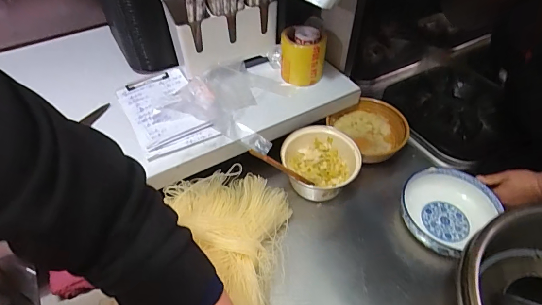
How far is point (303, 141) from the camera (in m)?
0.647
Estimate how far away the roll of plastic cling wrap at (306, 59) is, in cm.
76.0
